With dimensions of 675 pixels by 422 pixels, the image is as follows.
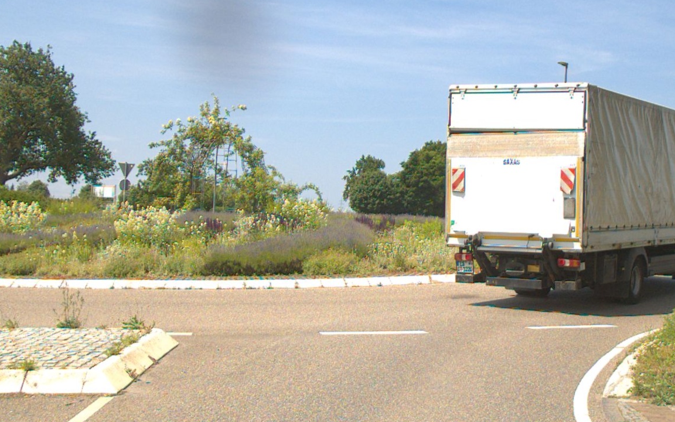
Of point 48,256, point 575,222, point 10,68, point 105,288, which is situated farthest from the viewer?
point 10,68

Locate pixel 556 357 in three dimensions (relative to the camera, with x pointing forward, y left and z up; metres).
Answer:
(10.68, -2.50, -1.60)

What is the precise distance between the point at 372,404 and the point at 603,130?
29.0 ft

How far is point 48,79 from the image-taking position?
6990cm

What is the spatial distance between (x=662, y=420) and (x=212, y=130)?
22846mm

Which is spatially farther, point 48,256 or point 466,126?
point 48,256

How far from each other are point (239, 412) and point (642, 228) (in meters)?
11.7

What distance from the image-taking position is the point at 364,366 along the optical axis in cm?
969

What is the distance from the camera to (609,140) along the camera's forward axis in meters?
15.4

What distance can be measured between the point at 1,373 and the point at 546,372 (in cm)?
522

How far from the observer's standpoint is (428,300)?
56.0 ft

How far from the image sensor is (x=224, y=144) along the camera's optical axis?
29.0 metres

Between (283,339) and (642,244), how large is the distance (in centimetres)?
837

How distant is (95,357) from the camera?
8.97m

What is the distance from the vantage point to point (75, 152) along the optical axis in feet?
228

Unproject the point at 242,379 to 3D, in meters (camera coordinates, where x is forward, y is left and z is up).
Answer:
(8.90, 0.89, -1.50)

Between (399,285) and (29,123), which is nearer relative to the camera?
(399,285)

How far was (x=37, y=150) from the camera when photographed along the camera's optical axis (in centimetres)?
7535

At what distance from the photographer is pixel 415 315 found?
47.8 feet

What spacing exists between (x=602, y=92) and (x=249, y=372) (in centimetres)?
852

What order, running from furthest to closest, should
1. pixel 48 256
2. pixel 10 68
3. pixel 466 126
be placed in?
pixel 10 68 > pixel 48 256 > pixel 466 126

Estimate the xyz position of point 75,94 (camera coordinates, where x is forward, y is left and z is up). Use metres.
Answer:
(68.83, 18.65, 7.94)

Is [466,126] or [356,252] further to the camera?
[356,252]
